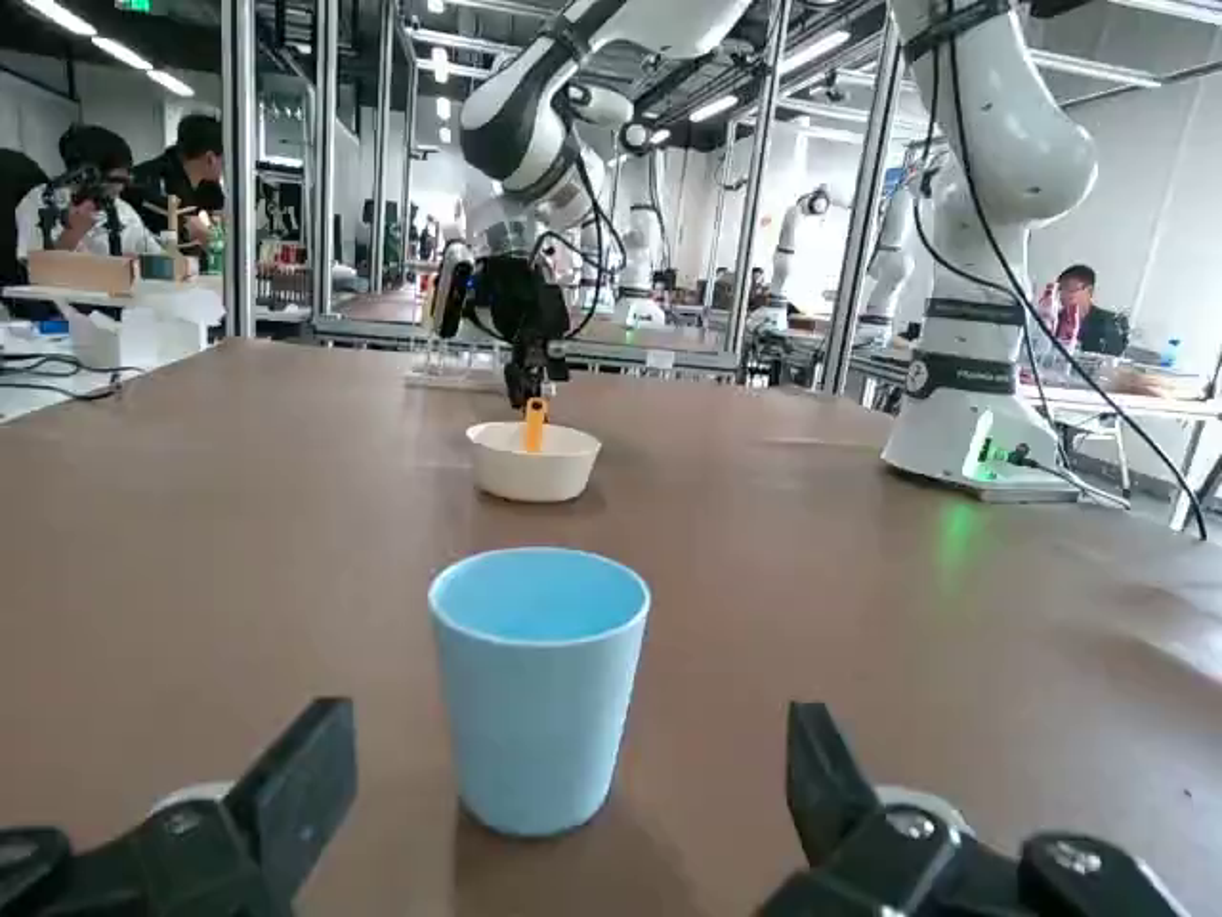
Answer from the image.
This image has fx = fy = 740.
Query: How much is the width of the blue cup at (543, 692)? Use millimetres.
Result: 64mm
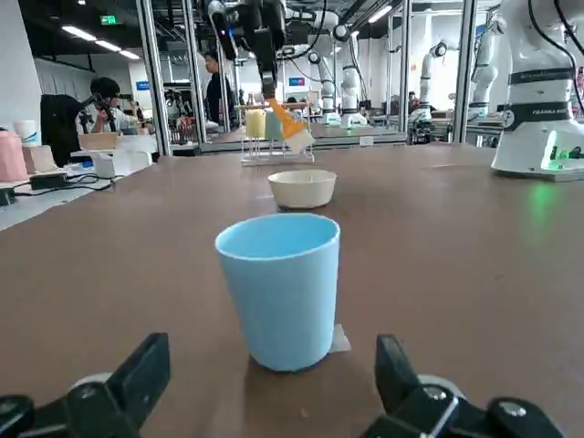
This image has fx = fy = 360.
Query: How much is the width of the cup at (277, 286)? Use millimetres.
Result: 66mm
